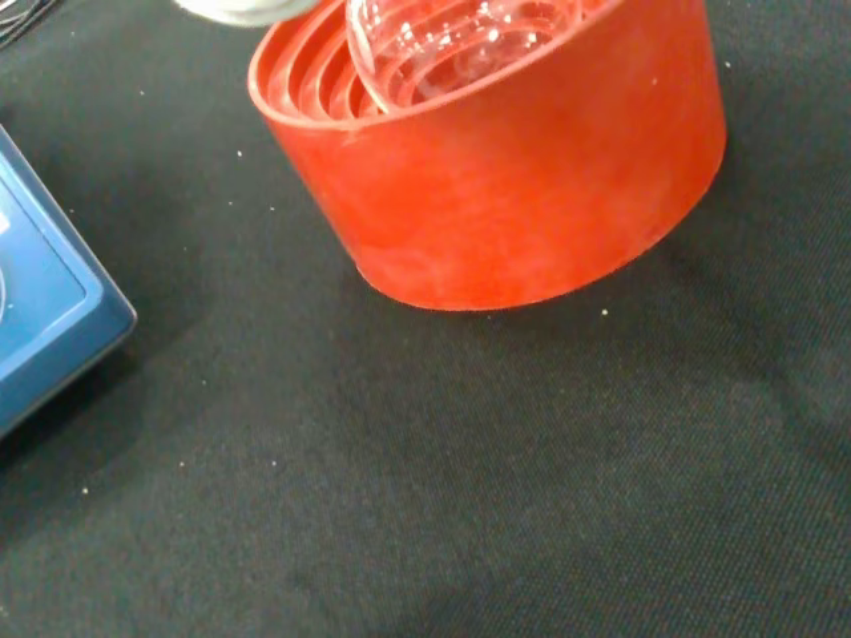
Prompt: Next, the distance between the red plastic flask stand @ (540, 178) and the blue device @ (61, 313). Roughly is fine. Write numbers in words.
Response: eleven centimetres

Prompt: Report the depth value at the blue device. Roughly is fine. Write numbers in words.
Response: nineteen centimetres

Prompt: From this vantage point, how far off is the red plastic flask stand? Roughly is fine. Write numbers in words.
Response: fifteen centimetres

